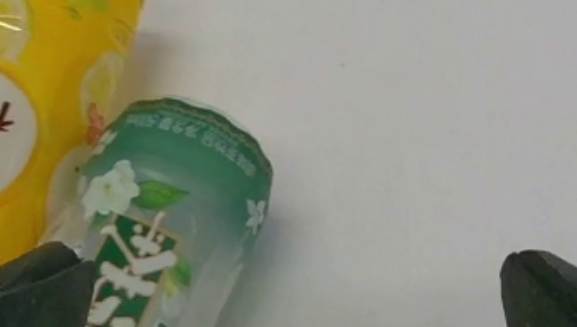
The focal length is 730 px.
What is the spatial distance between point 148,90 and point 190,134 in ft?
0.327

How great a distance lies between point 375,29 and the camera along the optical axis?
1.200ft

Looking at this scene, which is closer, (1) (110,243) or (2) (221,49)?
(1) (110,243)

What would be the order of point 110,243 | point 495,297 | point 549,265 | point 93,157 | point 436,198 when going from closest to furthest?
point 549,265, point 110,243, point 93,157, point 495,297, point 436,198

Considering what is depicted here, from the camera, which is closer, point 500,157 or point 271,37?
point 500,157

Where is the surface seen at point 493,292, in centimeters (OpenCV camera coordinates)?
(8.1, 5.1, 28.5)

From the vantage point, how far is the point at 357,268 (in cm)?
28.6

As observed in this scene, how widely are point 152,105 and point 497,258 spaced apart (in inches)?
5.97

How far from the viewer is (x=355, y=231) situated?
0.970ft

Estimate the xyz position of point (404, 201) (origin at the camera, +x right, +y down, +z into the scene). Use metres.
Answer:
(0.049, 0.016, 0.306)

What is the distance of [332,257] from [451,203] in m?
0.060

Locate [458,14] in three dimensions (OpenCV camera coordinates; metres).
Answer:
(0.089, -0.078, 0.377)

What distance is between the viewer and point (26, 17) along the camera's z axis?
0.255 m

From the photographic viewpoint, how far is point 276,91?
0.335 metres

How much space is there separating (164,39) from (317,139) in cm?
9.0

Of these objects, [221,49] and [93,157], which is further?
[221,49]

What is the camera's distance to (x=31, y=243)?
236 mm

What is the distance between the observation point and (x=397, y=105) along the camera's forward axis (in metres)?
0.337

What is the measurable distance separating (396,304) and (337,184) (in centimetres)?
5.8

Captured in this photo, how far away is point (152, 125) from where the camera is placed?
23.7 centimetres

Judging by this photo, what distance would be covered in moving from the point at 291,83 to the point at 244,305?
114 mm

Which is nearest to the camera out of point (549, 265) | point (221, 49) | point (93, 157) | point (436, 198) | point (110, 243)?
point (549, 265)

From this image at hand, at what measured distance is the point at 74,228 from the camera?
21.9 cm
